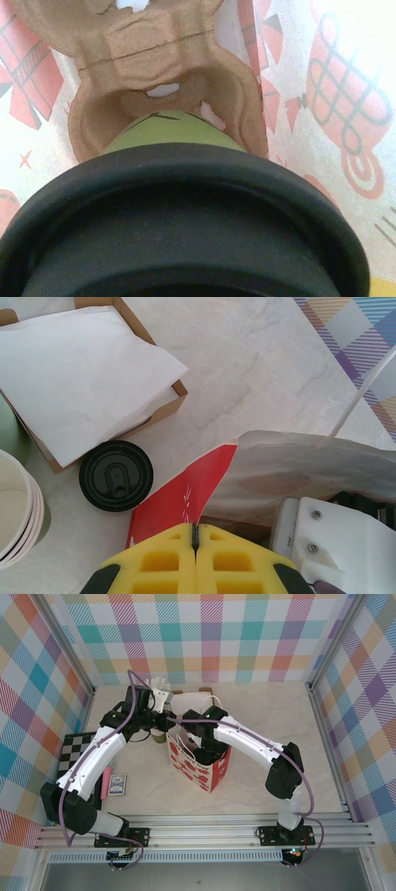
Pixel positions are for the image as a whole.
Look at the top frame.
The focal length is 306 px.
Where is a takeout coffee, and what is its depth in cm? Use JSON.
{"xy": [175, 231], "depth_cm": 5.1}
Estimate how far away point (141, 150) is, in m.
0.06
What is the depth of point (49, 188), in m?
0.06
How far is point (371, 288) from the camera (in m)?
0.07
